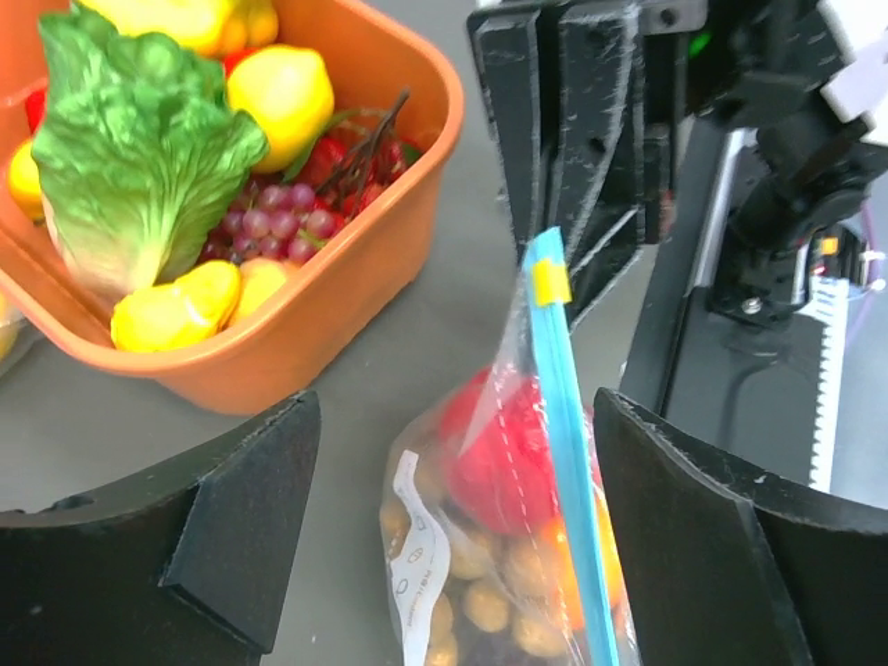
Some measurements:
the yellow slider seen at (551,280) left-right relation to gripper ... right
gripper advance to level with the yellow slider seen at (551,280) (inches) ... 2
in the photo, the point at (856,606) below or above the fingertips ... below
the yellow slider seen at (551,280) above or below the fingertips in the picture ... above
